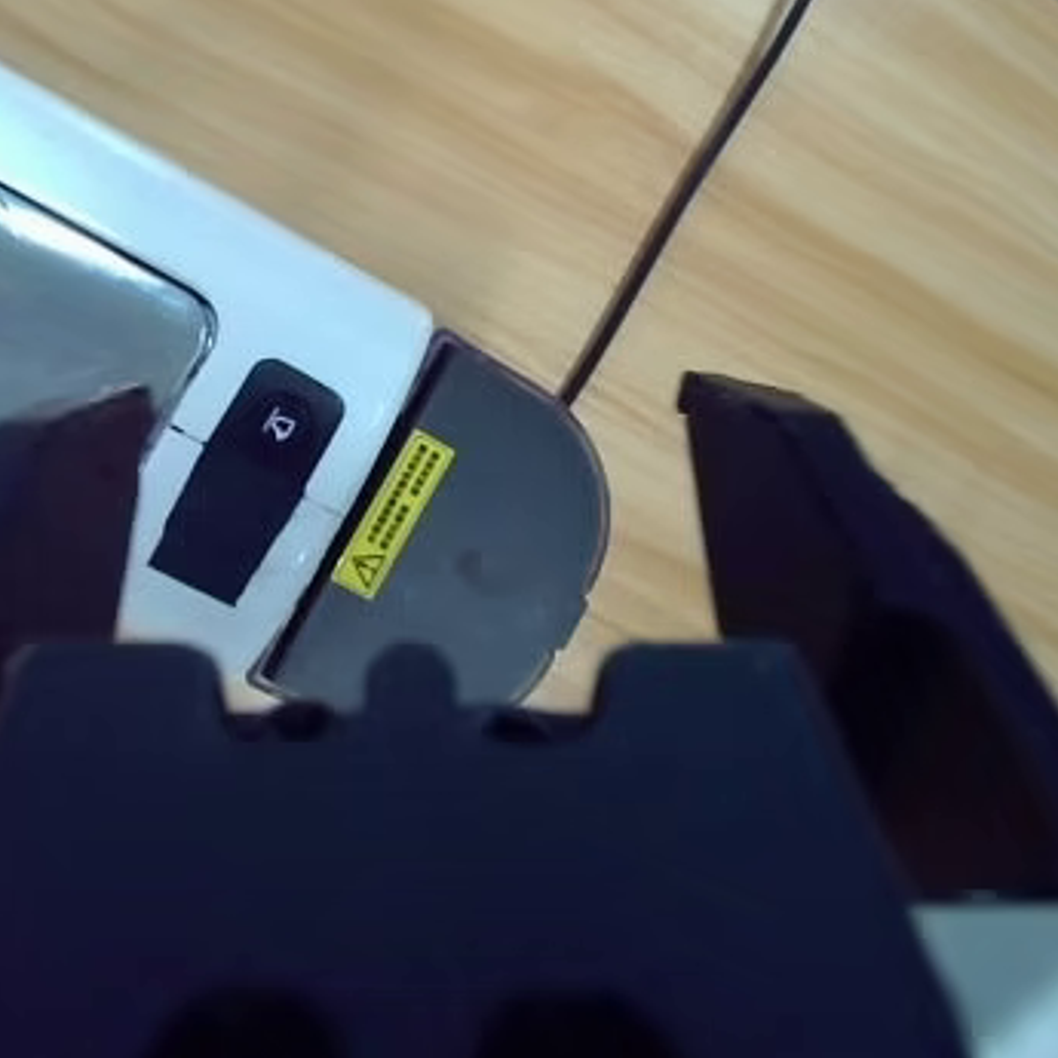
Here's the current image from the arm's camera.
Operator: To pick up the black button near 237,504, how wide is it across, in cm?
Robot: Something like 2.1cm.
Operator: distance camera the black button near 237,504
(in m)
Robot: Maybe 0.178m.
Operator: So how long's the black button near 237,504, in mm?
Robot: Probably 47mm.
